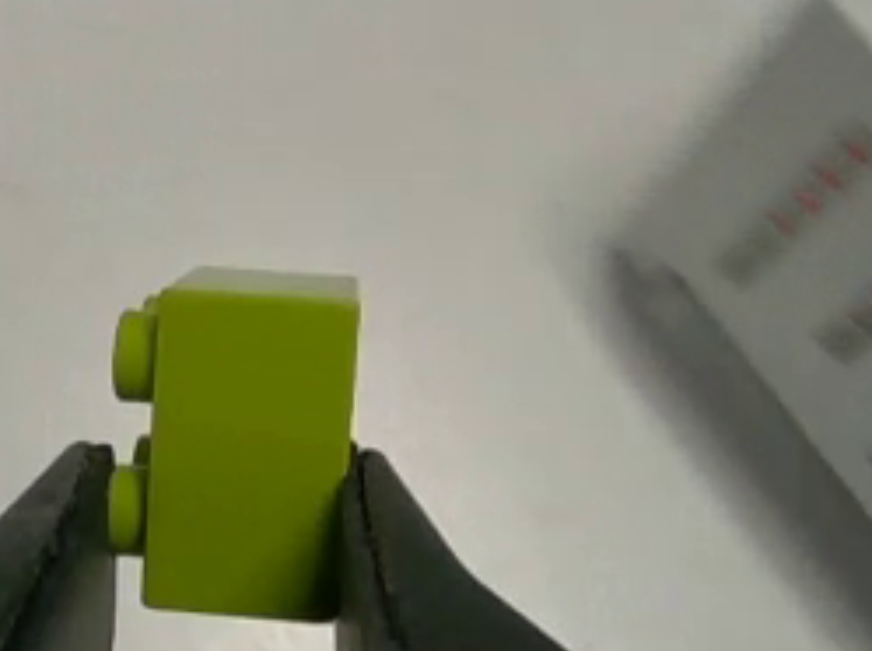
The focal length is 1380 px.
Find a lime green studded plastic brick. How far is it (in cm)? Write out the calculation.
Position in the image: (246, 411)
Edge pixels: (218, 613), (241, 271)
Apparent span = √((241 − 218)² + (613 − 271)²) = 343 px
Actual span ≈ 3.6 cm
Depth = focal length × actual span / apparent span = 1380 × 3.6 / 343 = 14.5 cm
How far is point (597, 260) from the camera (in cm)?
40.0
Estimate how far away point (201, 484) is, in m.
0.140
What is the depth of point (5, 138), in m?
0.396
